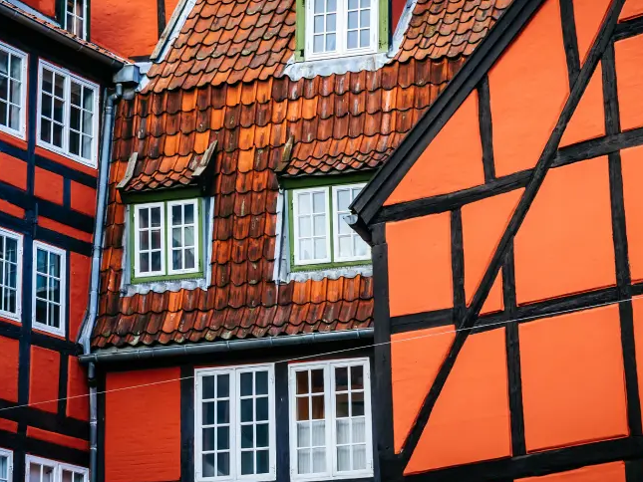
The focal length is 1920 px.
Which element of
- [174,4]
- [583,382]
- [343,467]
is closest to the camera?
[583,382]

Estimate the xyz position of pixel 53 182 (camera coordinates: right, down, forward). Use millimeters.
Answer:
(-3297, -717, 23513)

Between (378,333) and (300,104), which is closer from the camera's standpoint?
(378,333)

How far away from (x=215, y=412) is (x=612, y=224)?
6962mm

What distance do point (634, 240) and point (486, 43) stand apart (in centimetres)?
274

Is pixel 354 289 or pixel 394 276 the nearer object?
pixel 394 276

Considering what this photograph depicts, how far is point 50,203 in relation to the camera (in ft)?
76.7

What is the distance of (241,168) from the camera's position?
2373 cm

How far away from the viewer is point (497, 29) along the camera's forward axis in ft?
61.0

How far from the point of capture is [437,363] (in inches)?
715

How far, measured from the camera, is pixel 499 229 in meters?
18.1

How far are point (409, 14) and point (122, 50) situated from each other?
4.29 meters

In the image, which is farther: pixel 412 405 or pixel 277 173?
pixel 277 173

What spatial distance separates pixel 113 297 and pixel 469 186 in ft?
21.6

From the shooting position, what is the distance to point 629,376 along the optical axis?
16.8 metres

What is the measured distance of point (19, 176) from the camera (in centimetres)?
2287

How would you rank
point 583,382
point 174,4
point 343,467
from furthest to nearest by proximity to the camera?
1. point 174,4
2. point 343,467
3. point 583,382

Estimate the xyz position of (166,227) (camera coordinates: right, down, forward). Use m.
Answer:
(-1.92, -0.17, 23.76)

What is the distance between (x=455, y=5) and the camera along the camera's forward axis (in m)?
23.8

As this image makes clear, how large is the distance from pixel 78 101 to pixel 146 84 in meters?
0.96

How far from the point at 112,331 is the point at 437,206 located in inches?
237

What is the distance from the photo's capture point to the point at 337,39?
24.1 m

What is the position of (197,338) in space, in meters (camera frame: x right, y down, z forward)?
(-1.46, 1.15, 22.67)
